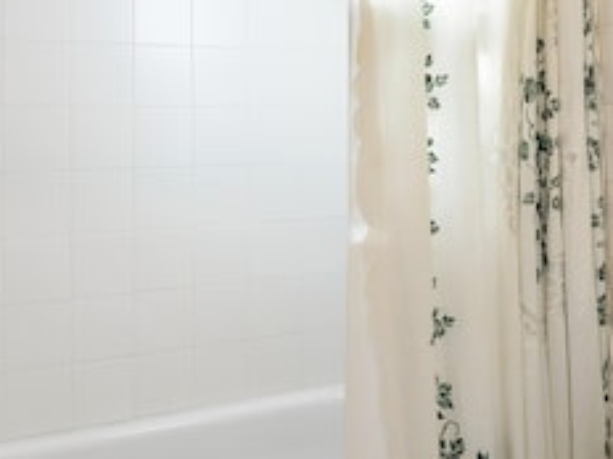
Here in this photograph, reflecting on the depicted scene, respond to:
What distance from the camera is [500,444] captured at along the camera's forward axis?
5.25 ft

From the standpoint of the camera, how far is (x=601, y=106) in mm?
1603

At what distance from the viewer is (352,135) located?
1.41 meters

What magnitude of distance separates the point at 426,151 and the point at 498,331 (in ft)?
1.26

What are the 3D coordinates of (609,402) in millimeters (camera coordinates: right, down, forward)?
(608, 336, 1674)

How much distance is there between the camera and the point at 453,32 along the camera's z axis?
1456 millimetres

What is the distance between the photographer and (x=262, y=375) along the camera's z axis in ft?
6.94

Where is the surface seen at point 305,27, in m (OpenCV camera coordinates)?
(0.00, -0.54, 2.02)

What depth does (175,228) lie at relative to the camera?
1947 mm

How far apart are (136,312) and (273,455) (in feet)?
1.67

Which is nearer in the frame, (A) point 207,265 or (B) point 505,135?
(B) point 505,135

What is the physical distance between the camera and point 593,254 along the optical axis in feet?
5.24

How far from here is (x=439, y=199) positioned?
1.53 m

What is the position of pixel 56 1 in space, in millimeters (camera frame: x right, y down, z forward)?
(-570, -523, 1719)

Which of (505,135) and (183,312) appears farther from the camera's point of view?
(183,312)

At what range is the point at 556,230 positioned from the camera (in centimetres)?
158

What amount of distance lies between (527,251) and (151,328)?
0.92 m

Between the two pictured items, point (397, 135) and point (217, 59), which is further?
point (217, 59)

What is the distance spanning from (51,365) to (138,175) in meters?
0.48

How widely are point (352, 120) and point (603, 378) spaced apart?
0.75 m

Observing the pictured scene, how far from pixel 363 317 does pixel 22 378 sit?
2.77ft
